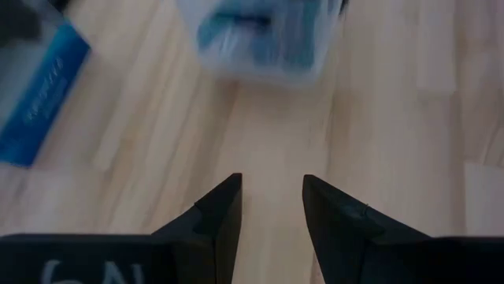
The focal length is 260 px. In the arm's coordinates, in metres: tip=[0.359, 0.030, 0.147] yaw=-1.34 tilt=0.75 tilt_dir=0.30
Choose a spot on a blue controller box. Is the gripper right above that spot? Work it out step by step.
Blue controller box: at (44, 50)
Spot straight below the gripper: (274, 225)
Gap right in the picture ≈ -0.249 m
Gap up in the picture ≈ 0.180 m
Picture right, in the arm's axes = (cos(yaw), sin(yaw)) = (cos(-1.34), sin(-1.34)) = (0.229, -0.973)
Picture up, in the arm's axes = (-sin(yaw), cos(yaw)) = (0.973, 0.229)
Move = gap right · picture right + gap up · picture up = -0.249 · (0.229, -0.973) + 0.180 · (0.973, 0.229) = (0.118, 0.283) m
Goal = tip + move = (0.359, 0.030) + (0.118, 0.283) = (0.477, 0.313) m
Distance to move = √(0.118² + 0.283²) = 0.307 m
Lined up (within 0.02 m)? 0.307 ≥ 0.02, so no
